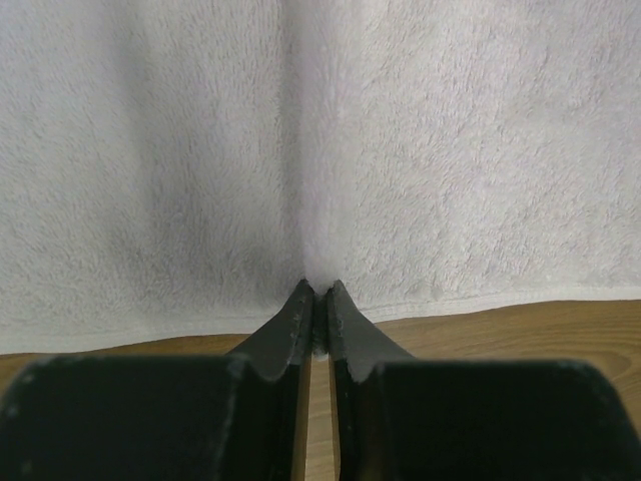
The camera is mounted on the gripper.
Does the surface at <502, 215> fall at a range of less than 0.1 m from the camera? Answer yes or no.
No

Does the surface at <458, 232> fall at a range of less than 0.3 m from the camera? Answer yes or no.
Yes

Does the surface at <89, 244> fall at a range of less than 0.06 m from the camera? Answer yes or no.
No

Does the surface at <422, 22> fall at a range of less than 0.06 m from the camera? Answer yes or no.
No

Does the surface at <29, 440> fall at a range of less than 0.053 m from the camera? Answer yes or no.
Yes

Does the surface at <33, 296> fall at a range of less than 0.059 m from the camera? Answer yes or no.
No

